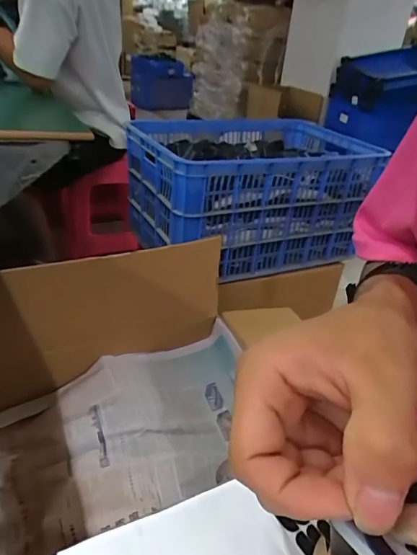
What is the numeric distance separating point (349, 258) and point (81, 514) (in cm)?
87.3

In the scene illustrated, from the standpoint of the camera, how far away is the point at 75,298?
0.740 metres

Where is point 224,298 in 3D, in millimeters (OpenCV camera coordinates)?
(38, 50, 983)

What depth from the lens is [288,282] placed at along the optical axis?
1066 millimetres

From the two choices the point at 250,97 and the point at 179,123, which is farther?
the point at 250,97

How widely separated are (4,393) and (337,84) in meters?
2.576

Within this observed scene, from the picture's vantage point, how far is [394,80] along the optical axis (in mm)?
2476

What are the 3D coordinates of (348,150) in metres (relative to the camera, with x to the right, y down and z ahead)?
(0.374, -0.340, 1.114)

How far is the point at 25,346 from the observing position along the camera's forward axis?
75.0 cm

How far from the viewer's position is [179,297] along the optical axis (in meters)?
0.834

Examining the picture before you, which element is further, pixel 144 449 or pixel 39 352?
pixel 39 352

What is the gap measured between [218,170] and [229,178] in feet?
0.122

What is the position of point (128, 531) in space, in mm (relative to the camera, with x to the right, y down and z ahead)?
(-42, 133, 218)

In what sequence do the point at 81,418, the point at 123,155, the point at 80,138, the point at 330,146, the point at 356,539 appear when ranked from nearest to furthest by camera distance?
the point at 356,539 → the point at 81,418 → the point at 80,138 → the point at 330,146 → the point at 123,155

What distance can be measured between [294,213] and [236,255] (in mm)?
171

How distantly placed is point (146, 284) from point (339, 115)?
7.299ft

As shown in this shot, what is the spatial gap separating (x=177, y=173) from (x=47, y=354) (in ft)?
1.416

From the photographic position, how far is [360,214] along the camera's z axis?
0.376 metres

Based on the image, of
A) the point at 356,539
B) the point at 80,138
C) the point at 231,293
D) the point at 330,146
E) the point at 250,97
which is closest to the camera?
the point at 356,539

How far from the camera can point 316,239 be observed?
1065 mm

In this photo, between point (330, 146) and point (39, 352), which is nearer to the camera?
point (39, 352)

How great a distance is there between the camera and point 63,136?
2.802 feet

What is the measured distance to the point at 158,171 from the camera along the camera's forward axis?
3.111 ft
